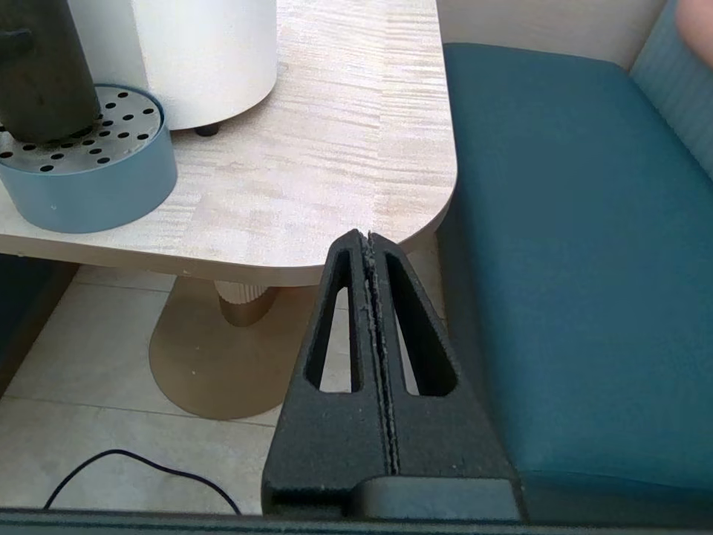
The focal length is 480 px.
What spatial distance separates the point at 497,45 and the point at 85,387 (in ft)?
4.471

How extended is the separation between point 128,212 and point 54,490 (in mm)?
820

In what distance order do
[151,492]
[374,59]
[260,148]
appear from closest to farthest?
[260,148] → [374,59] → [151,492]

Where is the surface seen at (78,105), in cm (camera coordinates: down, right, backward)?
(-10.8, -18.4, -30.2)

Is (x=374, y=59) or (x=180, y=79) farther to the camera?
(x=374, y=59)

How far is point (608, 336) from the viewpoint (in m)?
0.695

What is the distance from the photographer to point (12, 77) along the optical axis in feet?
0.859

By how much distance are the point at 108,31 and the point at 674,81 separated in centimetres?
126.9

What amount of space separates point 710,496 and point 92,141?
752 millimetres

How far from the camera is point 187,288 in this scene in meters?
1.219

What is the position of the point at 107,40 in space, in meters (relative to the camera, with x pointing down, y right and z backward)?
(-0.168, -0.185, -0.339)

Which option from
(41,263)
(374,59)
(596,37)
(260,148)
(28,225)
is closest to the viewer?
(28,225)

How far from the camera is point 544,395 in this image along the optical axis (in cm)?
62.3

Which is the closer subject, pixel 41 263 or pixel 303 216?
pixel 303 216

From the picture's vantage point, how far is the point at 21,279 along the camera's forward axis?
37.48 inches

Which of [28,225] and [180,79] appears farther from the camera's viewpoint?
[180,79]

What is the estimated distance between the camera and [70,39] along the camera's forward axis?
0.916 feet

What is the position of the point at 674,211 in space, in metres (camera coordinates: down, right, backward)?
(-0.102, 0.579, -0.911)

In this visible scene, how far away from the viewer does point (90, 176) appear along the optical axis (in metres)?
0.293

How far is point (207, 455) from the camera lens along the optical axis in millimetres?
947

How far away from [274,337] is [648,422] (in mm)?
774

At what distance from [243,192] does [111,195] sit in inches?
3.74

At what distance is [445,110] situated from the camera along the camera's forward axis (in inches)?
18.77
